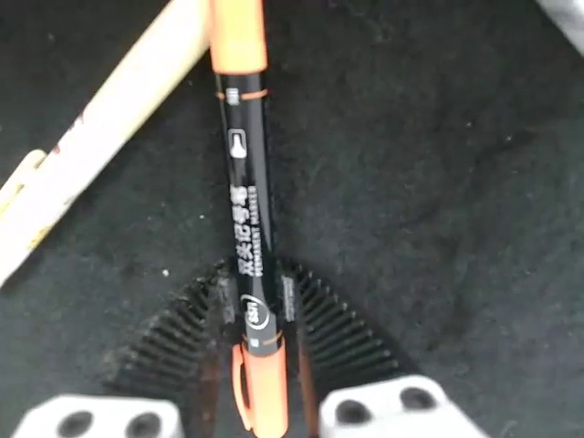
What's the distance from my viewpoint to the point at 289,210 (mm)? Roughly is fine. Spell it out.
Answer:
One hundred fourteen millimetres.
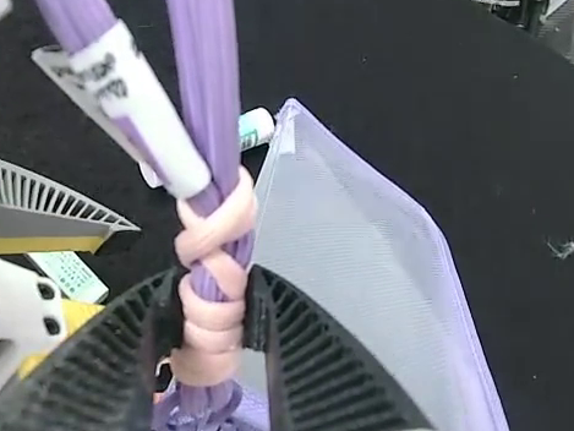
What's the distance from my viewpoint to the pouch at 355,249 (mm)? Roughly is fine. Spell it out.
Answer:
Three hundred fourteen millimetres.
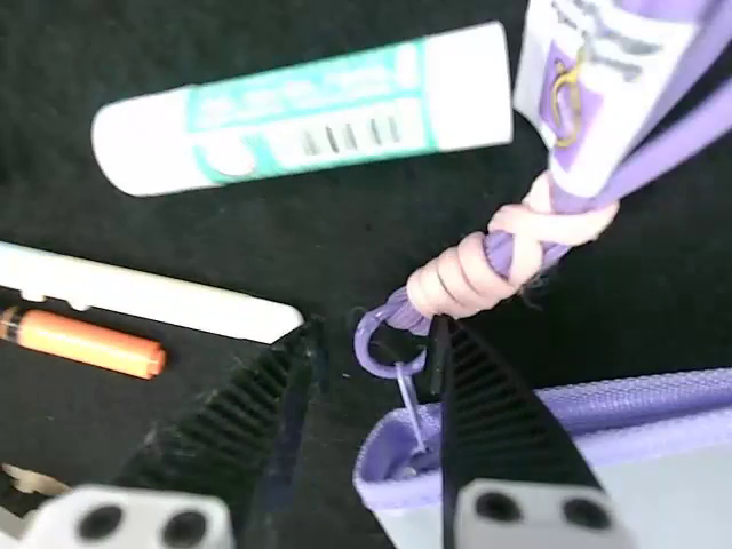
What's the distance from my viewpoint to the glue stick at 302,108 (mm)? Roughly is fine. Spell it out.
Answer:
Ninety-five millimetres.
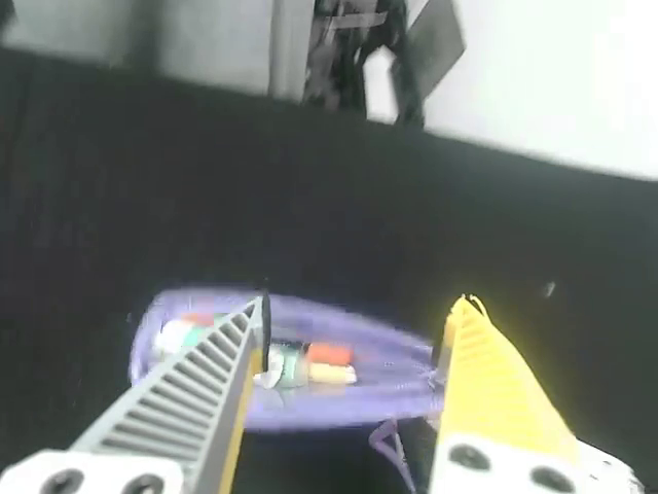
What's the distance from my viewpoint to the point at 225,373 (mm)? Roughly is fine. Spell it out.
Answer:
One hundred nine millimetres.
